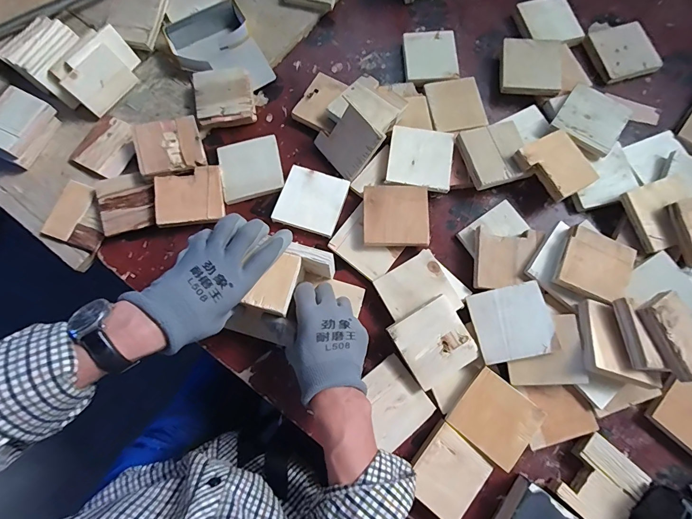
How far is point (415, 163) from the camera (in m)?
0.535
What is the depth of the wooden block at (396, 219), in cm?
51.4
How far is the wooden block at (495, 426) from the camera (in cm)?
45.1
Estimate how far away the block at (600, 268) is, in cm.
47.5
